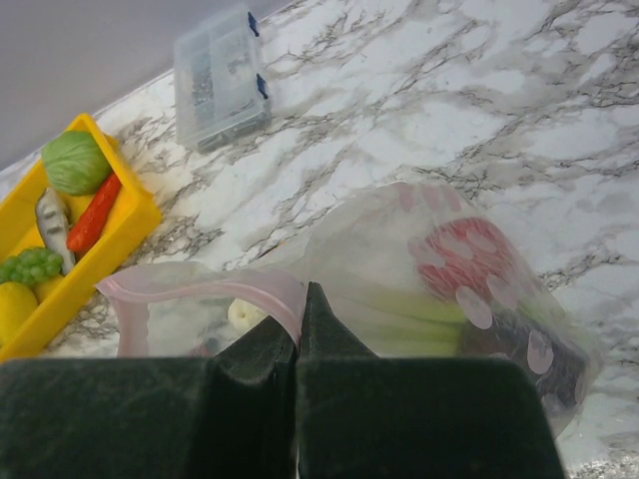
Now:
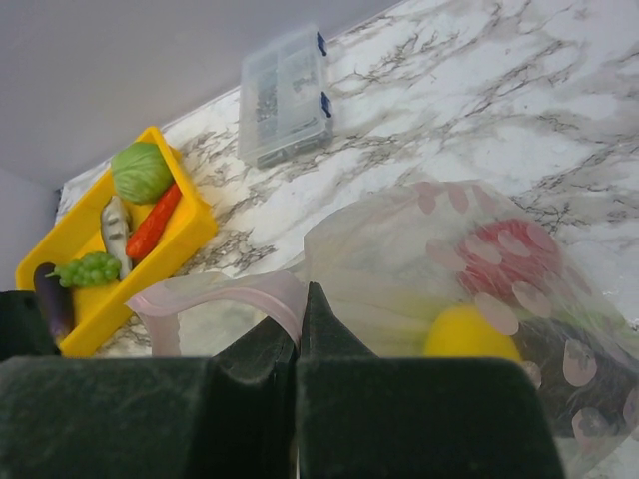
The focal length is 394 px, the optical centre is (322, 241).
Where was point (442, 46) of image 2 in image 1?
[370, 25]
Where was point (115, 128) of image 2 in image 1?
[40, 117]
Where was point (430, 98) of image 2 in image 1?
[362, 77]
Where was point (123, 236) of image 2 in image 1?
[62, 229]
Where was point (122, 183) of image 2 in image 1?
[56, 174]
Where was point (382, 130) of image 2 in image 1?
[318, 109]
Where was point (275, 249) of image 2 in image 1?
[222, 232]
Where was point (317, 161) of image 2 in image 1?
[257, 142]
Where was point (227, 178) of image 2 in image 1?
[168, 164]
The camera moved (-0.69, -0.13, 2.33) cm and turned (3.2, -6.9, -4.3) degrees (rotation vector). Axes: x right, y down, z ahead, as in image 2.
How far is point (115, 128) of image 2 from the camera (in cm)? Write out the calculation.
Match in image 1: (40, 117)
Lens distortion: small
With the camera's turn undone = (40, 117) rotated by (-3.2, 6.9, 4.3) degrees = (118, 131)
Disparity in x = 118 - 115 = 3 px, too small to triangulate
Depth by eye ≈ 74.6 cm
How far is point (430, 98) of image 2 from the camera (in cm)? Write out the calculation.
Match in image 1: (362, 77)
Lens distortion: small
With the camera's turn undone = (362, 77) rotated by (-3.2, 6.9, 4.3) degrees = (421, 104)
Disparity in x = 421 - 430 = -9 px, too small to triangulate
Depth by eye ≈ 48.4 cm
